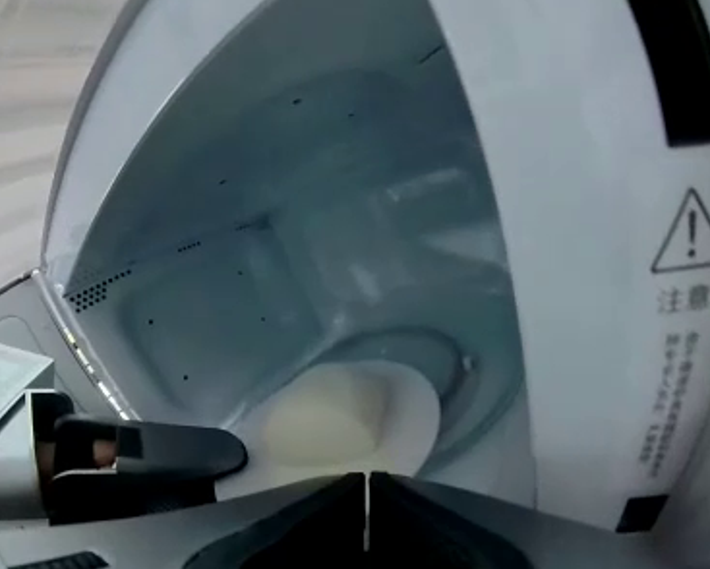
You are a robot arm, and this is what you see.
What depth would a depth sensor at the camera report for the spot at pixel (335, 233)?

0.371 metres.

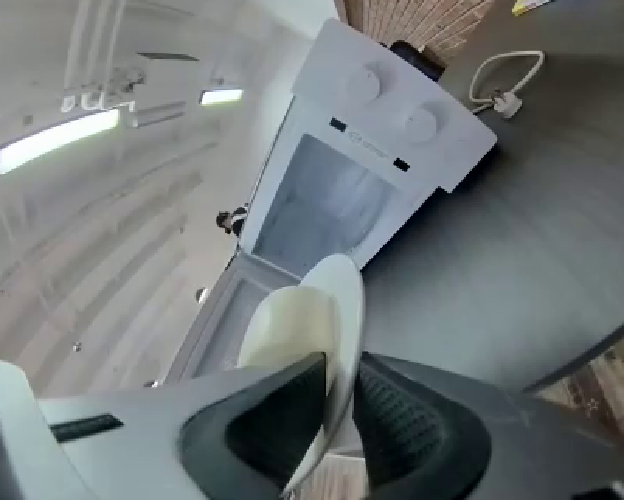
What depth would a depth sensor at the camera report for the microwave at pixel (368, 162)?

0.306 metres.

